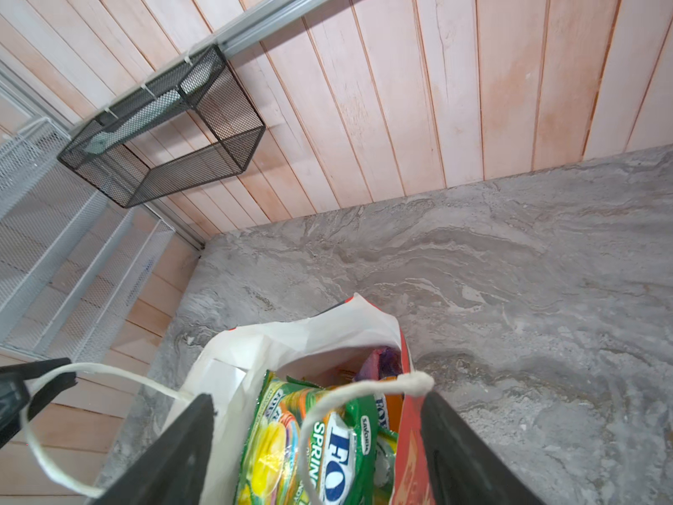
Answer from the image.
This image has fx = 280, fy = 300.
[INFO] the spot at 159,164 camera distance (centimetres): 58.2
[INFO] farther of the spot at 135,262 and the spot at 409,258: spot at 135,262
[INFO] depth reading for the spot at 206,247 (centimetres): 81.2
[INFO] the spot at 62,186 depth estimate (centimetres): 56.0
[INFO] Euclidean the spot at 1,271–the spot at 271,316 (centimetres): 50.0
[INFO] estimated 3D distance, the spot at 409,258 to the spot at 135,262 (centimetres): 58.4
[INFO] viewer distance to the spot at 1,271 (centimetres): 47.3
[INFO] the spot at 271,316 camera distance (centimetres): 57.3
